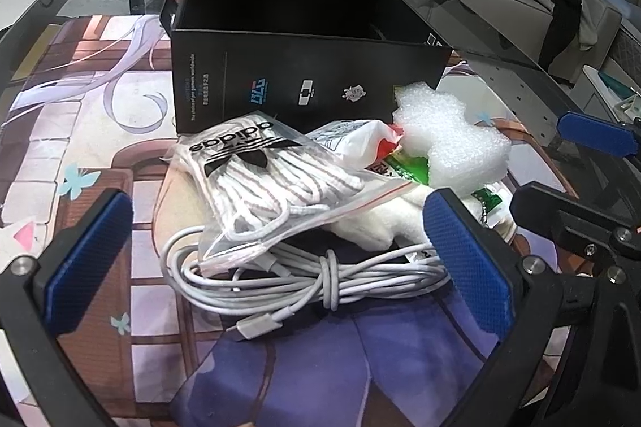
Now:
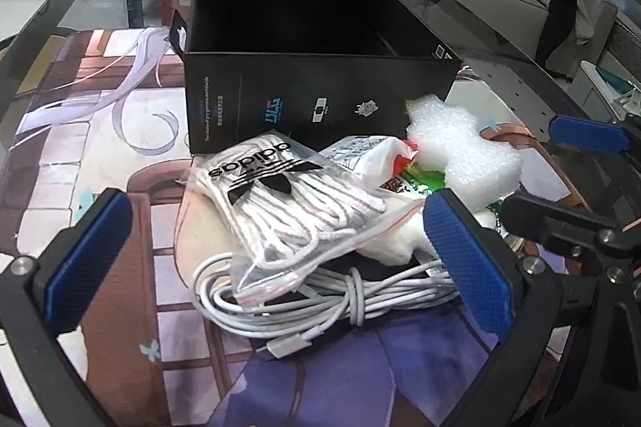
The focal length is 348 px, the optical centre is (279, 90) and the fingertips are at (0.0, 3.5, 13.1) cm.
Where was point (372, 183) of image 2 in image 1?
[353, 164]
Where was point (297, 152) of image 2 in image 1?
[279, 131]
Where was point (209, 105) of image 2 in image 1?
[195, 84]
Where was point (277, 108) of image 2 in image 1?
[262, 89]
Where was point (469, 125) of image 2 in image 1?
[457, 111]
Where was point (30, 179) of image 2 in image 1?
[19, 153]
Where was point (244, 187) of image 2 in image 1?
[221, 161]
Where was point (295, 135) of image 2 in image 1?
[281, 117]
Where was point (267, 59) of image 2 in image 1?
[251, 38]
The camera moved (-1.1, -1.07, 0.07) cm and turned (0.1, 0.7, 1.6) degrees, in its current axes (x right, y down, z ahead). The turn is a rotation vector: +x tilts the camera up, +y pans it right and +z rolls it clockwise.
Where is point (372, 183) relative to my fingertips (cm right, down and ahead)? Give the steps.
Match in image 1: (353, 164)
Lens distortion: too large to triangulate
Estimated depth ~ 16.6 cm
Right of the camera ~ 4.7 cm
Down from the camera ~ 4.7 cm
From the fingertips = (right, down, depth) - fingertips = (4.7, 4.7, 16.6) - (0.0, 3.5, 13.1) = (4.7, 1.2, 3.5) cm
Between the fingers? no
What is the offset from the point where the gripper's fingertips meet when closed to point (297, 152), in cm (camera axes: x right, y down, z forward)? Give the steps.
Match in image 1: (279, 131)
Lens distortion: small
Without the rotation = (279, 131) rotated by (-0.1, -0.7, -1.6) degrees = (276, 132)
Disparity in x = 276 - 297 = -21 px
Pixels from centre = 276 - 279 = -3 px
Depth = (focal length * move right - pixels from centre * move ahead) / disparity = (348 * (-1.1) - (-3) * 0.07) / (-21) = (-382.8 - (-0.21)) / (-21) = -382.59 / (-21) = 18.2 cm
Right of the camera = (x - centre x) * depth / focal length = (297 - 279) * 18.2 / 348 = 0.9 cm
Down from the camera = (y - centre y) * depth / focal length = (152 - 90) * 18.2 / 348 = 3.2 cm
From the fingertips = (right, down, depth) - fingertips = (0.9, 3.2, 18.2) - (0.0, 3.5, 13.1) = (0.9, -0.3, 5.1) cm
Between the fingers? no
